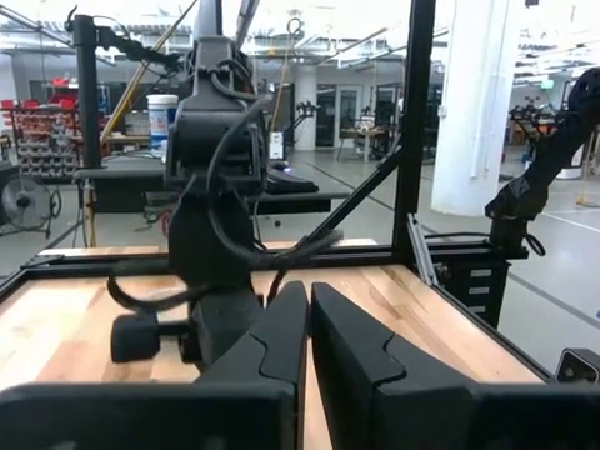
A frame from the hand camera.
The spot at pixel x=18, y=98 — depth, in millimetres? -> approx. 4412 millimetres
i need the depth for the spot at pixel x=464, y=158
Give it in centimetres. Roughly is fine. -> approx. 364 centimetres
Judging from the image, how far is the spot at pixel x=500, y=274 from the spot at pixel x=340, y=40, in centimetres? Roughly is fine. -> approx. 429 centimetres
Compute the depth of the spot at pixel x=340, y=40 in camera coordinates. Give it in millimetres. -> approx. 4569 millimetres
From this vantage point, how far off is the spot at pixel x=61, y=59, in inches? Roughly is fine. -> approx. 175 inches
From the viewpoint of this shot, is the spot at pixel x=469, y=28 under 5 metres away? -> yes
